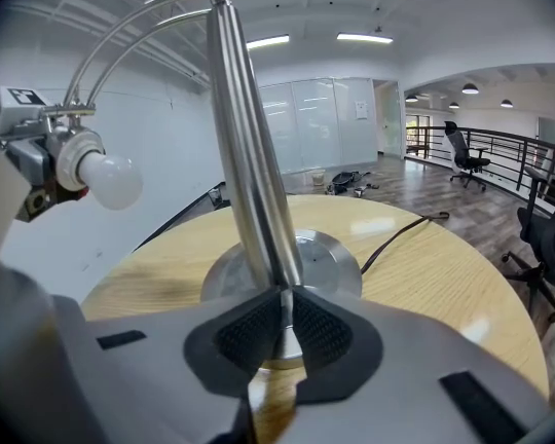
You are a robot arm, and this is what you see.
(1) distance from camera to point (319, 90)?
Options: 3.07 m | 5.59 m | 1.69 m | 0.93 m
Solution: 3.07 m
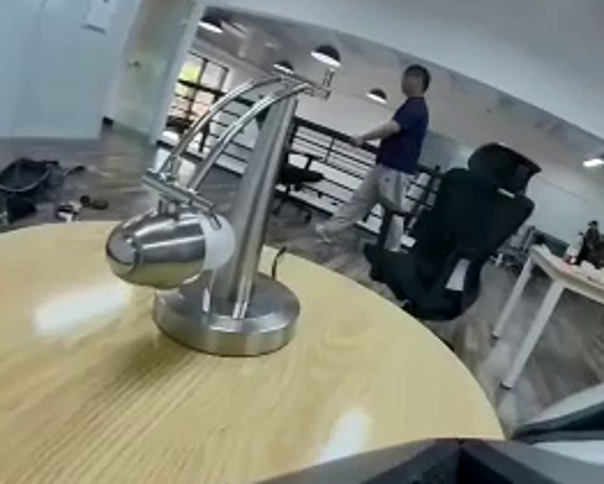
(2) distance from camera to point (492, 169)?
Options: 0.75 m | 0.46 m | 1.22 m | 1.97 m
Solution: 1.22 m
